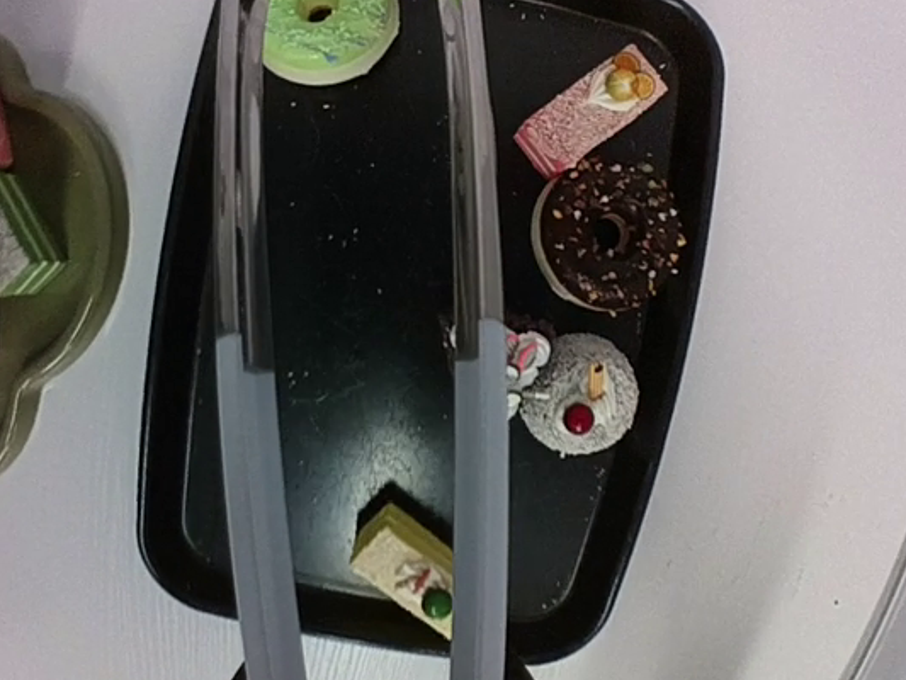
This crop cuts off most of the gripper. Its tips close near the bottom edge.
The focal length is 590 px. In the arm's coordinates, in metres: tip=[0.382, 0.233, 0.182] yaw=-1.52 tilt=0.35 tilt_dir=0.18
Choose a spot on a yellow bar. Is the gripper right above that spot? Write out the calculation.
Yellow bar: at (407, 570)
Spot straight below the gripper: (400, 431)
Error right in the image ≈ 0.003 m
Error up in the image ≈ -0.055 m
Image right, in the arm's axes = (cos(yaw), sin(yaw)) = (cos(-1.52), sin(-1.52)) = (0.051, -0.999)
Image up, in the arm's axes = (-sin(yaw), cos(yaw)) = (0.999, 0.051)
Move = error right × image right + error up × image up = 0.003 × (0.051, -0.999) + (-0.055) × (0.999, 0.051) = (-0.055, -0.006) m
Goal = tip + move = (0.382, 0.233) + (-0.055, -0.006) = (0.327, 0.227) m
Length of the move = √((-0.055)² + (-0.006)²) = 0.055 m
Lined up (within 0.02 m)? 0.055 ≥ 0.02, so no
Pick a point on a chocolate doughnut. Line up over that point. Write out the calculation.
Chocolate doughnut: at (609, 235)
Spot straight below the gripper: (400, 431)
Error right in the image ≈ 0.098 m
Error up in the image ≈ 0.091 m
Image right, in the arm's axes = (cos(yaw), sin(yaw)) = (cos(-1.52), sin(-1.52)) = (0.051, -0.999)
Image up, in the arm's axes = (-sin(yaw), cos(yaw)) = (0.999, 0.051)
Move = error right × image right + error up × image up = 0.098 × (0.051, -0.999) + 0.091 × (0.999, 0.051) = (0.096, -0.093) m
Goal = tip + move = (0.382, 0.233) + (0.096, -0.093) = (0.478, 0.140) m
Length of the move = √(0.096² + (-0.093)²) = 0.134 m
Already lined up (within 0.02 m)? 0.134 ≥ 0.02, so no
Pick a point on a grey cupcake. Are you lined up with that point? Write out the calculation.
Grey cupcake: at (577, 395)
Spot straight below the gripper: (400, 431)
Error right in the image ≈ 0.077 m
Error up in the image ≈ 0.021 m
Image right, in the arm's axes = (cos(yaw), sin(yaw)) = (cos(-1.52), sin(-1.52)) = (0.051, -0.999)
Image up, in the arm's axes = (-sin(yaw), cos(yaw)) = (0.999, 0.051)
Move = error right × image right + error up × image up = 0.077 × (0.051, -0.999) + 0.021 × (0.999, 0.051) = (0.025, -0.076) m
Goal = tip + move = (0.382, 0.233) + (0.025, -0.076) = (0.407, 0.157) m
Length of the move = √(0.025² + (-0.076)²) = 0.080 m
Lined up (within 0.02 m)? 0.080 ≥ 0.02, so no
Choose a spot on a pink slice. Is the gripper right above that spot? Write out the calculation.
Pink slice: at (592, 107)
Spot straight below the gripper: (400, 431)
Error right in the image ≈ 0.084 m
Error up in the image ≈ 0.144 m
Image right, in the arm's axes = (cos(yaw), sin(yaw)) = (cos(-1.52), sin(-1.52)) = (0.051, -0.999)
Image up, in the arm's axes = (-sin(yaw), cos(yaw)) = (0.999, 0.051)
Move = error right × image right + error up × image up = 0.084 × (0.051, -0.999) + 0.144 × (0.999, 0.051) = (0.148, -0.077) m
Goal = tip + move = (0.382, 0.233) + (0.148, -0.077) = (0.530, 0.156) m
Length of the move = √(0.148² + (-0.077)²) = 0.167 m
Lined up (within 0.02 m)? 0.167 ≥ 0.02, so no
